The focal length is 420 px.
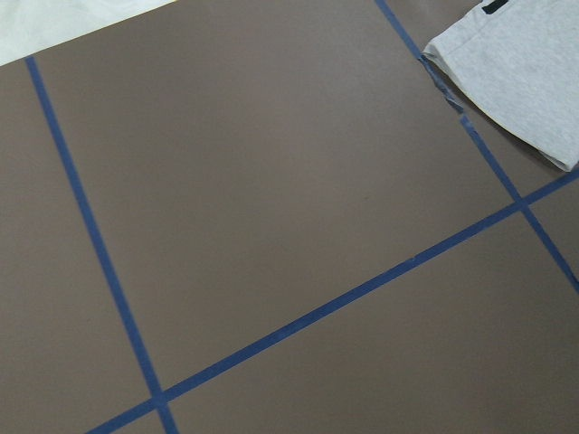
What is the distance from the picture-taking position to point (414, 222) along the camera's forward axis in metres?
0.432

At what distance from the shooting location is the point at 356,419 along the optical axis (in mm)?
376

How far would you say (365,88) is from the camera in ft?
1.563

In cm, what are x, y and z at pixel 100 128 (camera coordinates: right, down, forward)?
(-20.1, -9.7, 44.8)

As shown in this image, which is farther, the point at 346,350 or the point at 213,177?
the point at 213,177

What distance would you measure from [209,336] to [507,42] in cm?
47.8

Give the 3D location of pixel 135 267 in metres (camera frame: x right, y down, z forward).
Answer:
(-0.149, 0.046, 0.407)

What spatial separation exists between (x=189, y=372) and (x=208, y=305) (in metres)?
0.061

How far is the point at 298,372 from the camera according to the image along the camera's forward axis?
0.385 metres

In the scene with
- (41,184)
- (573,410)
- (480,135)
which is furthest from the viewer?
(480,135)

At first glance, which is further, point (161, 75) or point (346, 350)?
point (161, 75)

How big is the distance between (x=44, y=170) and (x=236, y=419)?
0.312m

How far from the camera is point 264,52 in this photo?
0.485m

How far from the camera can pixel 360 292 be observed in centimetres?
40.9

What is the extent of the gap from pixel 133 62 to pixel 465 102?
0.378m

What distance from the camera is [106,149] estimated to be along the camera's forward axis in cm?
44.1

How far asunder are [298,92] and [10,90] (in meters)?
0.315

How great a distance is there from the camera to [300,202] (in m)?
0.433

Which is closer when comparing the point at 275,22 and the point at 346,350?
the point at 346,350

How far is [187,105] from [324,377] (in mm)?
315

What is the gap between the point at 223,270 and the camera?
40.9 cm

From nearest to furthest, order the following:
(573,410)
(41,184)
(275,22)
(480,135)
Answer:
(573,410) < (41,184) < (480,135) < (275,22)

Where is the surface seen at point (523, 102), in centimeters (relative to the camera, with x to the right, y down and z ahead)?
(26.5, -13.3, 47.7)
